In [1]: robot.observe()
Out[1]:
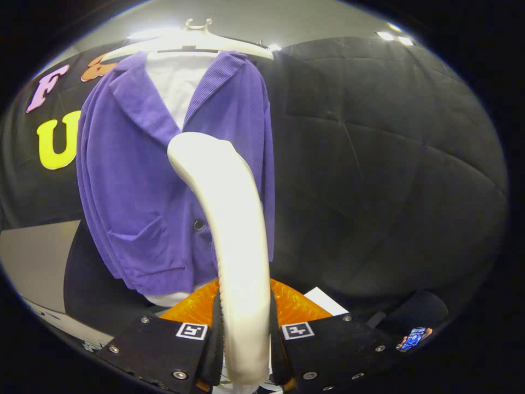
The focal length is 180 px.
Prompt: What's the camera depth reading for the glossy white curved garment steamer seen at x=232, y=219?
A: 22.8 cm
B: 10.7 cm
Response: B

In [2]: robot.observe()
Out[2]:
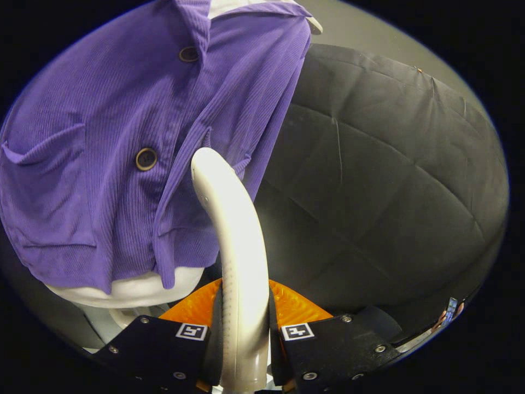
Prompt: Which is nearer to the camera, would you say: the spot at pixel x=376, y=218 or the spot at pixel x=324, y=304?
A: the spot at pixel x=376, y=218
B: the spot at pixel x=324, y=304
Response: A

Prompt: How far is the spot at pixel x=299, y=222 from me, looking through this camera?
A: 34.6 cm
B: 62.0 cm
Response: B

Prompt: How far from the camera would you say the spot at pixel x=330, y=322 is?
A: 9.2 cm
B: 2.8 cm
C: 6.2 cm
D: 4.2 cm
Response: C

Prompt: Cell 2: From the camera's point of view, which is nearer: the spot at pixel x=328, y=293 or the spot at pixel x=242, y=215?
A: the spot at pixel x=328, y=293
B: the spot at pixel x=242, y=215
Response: B

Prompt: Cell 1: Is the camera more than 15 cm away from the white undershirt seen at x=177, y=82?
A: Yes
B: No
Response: A

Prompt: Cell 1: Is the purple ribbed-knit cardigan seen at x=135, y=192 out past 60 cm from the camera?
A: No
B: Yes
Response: A

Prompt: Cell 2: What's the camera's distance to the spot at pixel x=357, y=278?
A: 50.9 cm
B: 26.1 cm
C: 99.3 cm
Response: A

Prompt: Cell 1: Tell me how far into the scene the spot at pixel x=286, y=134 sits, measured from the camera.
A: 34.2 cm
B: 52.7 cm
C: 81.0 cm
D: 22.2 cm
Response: C

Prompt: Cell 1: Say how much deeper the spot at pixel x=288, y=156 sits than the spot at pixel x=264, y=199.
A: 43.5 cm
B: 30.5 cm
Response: A

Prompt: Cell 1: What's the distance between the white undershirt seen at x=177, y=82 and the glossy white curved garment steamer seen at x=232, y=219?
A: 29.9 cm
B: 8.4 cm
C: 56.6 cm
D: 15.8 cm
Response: A

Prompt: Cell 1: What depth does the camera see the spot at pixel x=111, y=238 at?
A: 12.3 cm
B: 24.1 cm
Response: B

